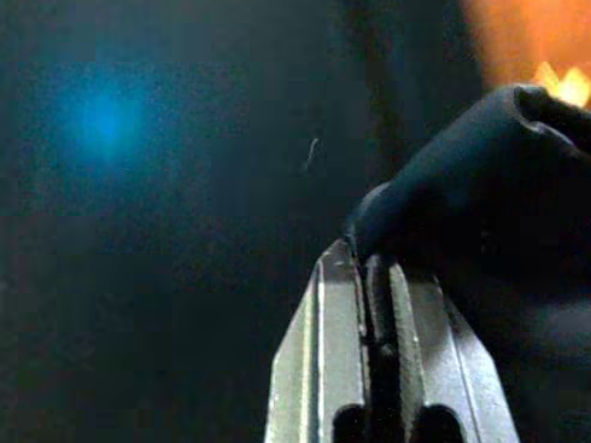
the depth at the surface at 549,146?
7.8 cm from the camera.
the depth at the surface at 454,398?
6.7 cm from the camera.
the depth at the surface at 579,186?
8.4 cm from the camera.
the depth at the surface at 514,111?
7.6 cm from the camera.
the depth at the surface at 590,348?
8.5 cm from the camera.
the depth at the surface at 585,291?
9.2 cm from the camera.
